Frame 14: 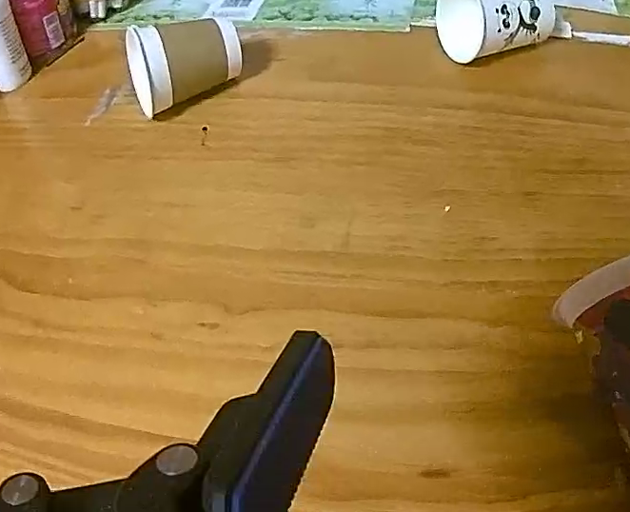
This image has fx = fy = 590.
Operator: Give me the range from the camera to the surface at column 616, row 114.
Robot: 15.7 inches
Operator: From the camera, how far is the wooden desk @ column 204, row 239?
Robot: 14.4 inches
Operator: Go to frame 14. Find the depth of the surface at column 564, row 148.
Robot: 14.9 inches
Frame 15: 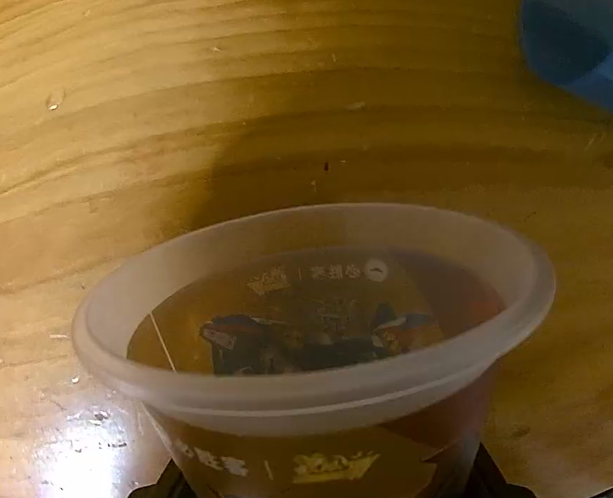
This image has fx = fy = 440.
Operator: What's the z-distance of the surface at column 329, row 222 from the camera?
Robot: 4.9 inches
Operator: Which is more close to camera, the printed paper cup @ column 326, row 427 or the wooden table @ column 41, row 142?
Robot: The printed paper cup
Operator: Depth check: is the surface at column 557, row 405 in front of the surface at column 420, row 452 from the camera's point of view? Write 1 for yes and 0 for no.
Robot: 0
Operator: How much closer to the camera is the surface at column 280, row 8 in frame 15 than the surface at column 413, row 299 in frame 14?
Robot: 7.7 inches
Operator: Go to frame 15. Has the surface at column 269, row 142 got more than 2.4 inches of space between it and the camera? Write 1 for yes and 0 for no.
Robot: 1
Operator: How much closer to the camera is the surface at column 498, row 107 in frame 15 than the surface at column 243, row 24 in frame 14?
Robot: 15.1 inches
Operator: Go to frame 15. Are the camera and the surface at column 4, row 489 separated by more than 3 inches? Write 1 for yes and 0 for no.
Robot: 1
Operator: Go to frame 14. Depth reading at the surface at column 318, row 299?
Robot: 12.9 inches
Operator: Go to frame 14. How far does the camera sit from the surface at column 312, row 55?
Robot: 18.7 inches
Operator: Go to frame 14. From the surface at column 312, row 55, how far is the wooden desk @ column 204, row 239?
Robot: 7.9 inches
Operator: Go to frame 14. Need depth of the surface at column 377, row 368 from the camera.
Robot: 11.8 inches
